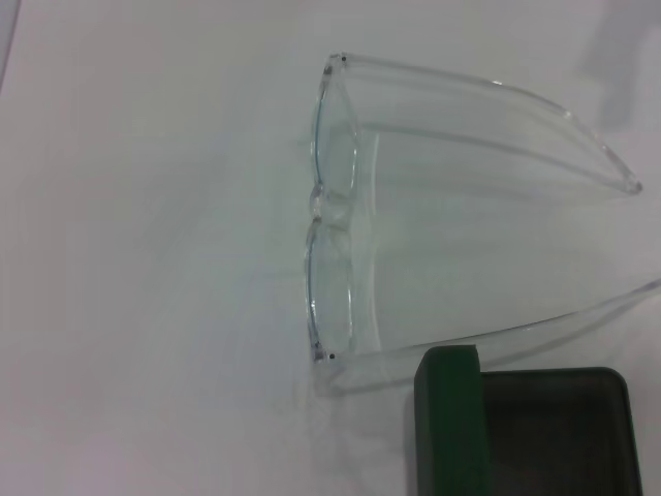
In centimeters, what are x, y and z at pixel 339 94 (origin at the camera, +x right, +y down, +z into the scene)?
(0.8, -8.6, 34.6)

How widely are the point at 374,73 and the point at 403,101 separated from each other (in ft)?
0.084

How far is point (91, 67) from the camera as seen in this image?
1.369 feet

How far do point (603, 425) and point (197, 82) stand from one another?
0.939 ft

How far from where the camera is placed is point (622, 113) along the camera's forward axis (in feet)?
0.949

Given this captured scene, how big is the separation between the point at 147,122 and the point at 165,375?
158 millimetres

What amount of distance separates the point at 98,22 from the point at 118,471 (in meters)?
0.292

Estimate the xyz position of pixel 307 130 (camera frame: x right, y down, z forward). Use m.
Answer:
(-0.009, -0.066, 0.345)

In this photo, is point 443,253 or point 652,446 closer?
point 652,446

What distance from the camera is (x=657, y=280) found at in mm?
262

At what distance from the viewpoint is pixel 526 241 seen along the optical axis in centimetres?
28.5

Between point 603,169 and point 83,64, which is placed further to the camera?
point 83,64

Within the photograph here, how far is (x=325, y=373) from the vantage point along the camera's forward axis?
0.975 ft

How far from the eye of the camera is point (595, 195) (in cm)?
28.1

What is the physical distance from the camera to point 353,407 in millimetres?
287

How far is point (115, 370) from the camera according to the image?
13.25 inches

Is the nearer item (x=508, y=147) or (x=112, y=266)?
(x=508, y=147)
